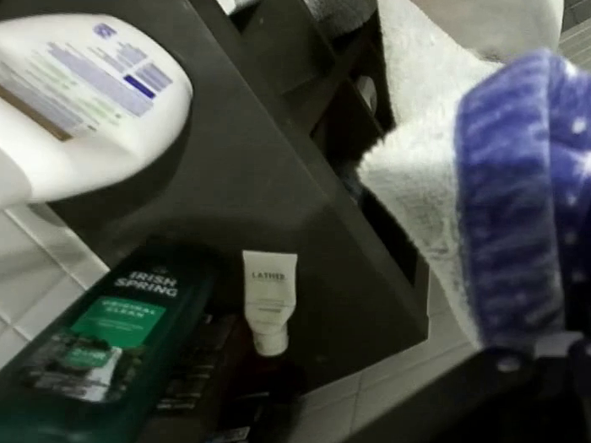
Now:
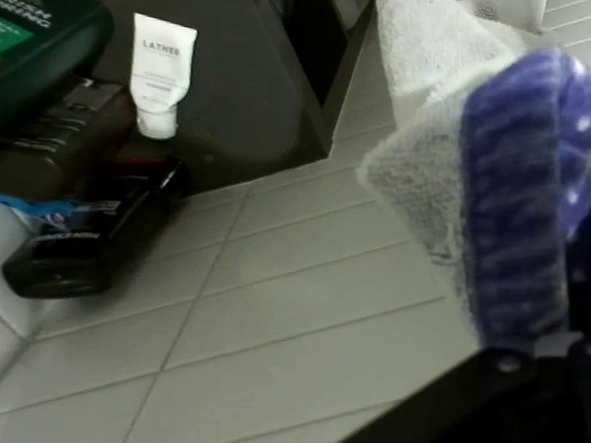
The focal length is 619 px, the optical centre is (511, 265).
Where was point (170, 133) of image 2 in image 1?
[283, 348]
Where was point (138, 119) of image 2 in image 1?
[254, 341]
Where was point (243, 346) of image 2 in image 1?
out of view
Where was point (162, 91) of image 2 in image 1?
[273, 313]
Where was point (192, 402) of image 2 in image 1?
out of view
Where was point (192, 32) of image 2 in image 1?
[293, 257]
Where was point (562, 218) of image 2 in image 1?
moved
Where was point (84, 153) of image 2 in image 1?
[216, 396]
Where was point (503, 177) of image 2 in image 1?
moved
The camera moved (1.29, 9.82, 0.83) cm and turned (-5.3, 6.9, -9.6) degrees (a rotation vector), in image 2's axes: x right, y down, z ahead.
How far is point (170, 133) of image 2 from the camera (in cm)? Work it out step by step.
Match in image 1: (283, 348)
Lens distortion: small
With the camera's turn undone = (283, 348) rotated by (5.3, -6.9, 9.6) degrees = (189, 246)
Disparity in y = 246 - 133 = 113 px
Pixels from centre = 246 - 265 = -19 px
Depth = (focal length * move down - pixels from centre * move ahead) / disparity = (619 * 9.82 - (-19) * 0.83) / 113 = (6078.58 - (-15.77)) / 113 = 6094.35 / 113 = 53.9 cm
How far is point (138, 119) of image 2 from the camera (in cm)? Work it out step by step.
Match in image 1: (254, 341)
Lens distortion: small
With the camera's turn undone = (254, 341) rotated by (5.3, -6.9, 9.6) degrees = (158, 234)
Disparity in y = 234 - 119 = 115 px
Pixels from centre = 234 - 265 = -31 px
Depth = (focal length * move down - pixels from centre * move ahead) / disparity = (619 * 9.82 - (-31) * 0.83) / 115 = (6078.58 - (-25.73)) / 115 = 6104.31 / 115 = 53.1 cm
